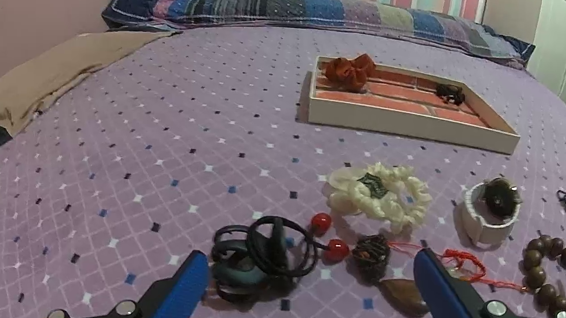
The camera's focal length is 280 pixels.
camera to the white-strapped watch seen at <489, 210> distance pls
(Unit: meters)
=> Around 0.243 meters.
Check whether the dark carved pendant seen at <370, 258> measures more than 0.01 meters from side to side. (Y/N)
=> Y.
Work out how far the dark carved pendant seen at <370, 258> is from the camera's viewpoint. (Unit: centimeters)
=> Around 17.6 centimeters.
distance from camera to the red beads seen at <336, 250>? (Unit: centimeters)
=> Around 18.4 centimeters.
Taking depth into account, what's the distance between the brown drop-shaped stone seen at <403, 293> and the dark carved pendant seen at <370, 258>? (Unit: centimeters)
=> Around 3.4 centimeters.
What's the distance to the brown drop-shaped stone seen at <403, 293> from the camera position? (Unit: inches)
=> Around 6.3 inches.
